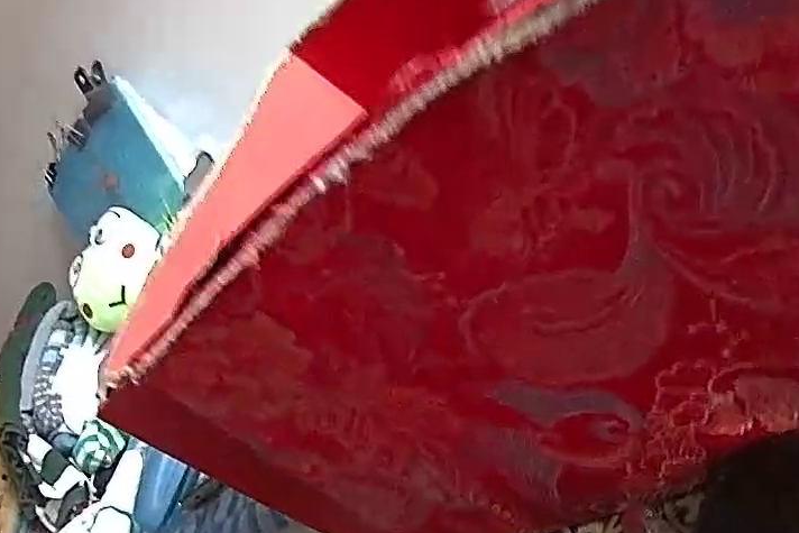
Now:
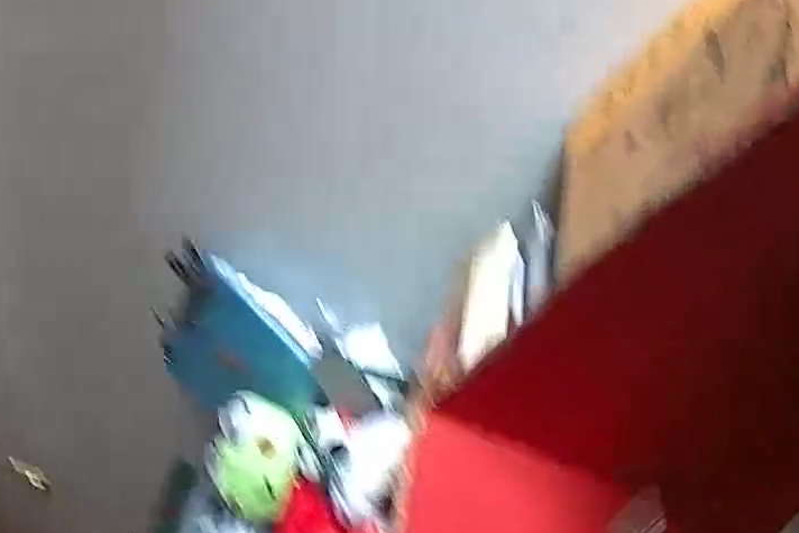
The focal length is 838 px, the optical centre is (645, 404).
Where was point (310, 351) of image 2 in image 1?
[185, 169]
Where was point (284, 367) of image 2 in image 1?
[159, 186]
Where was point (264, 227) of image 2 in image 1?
[166, 48]
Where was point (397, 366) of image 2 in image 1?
hidden
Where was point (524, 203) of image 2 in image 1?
hidden
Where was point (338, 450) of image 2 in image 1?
hidden
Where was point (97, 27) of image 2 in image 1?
out of view
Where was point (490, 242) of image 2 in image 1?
hidden
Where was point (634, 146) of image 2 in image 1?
out of view
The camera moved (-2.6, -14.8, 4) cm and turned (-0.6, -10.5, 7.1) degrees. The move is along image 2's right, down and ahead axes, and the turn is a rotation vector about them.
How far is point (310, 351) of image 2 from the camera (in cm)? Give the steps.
Match in image 1: (185, 169)
Lens distortion: too large to triangulate
Depth by eye ≈ 80.2 cm
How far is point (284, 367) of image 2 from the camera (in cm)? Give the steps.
Match in image 1: (159, 186)
Lens distortion: too large to triangulate
Depth by eye ≈ 81.1 cm
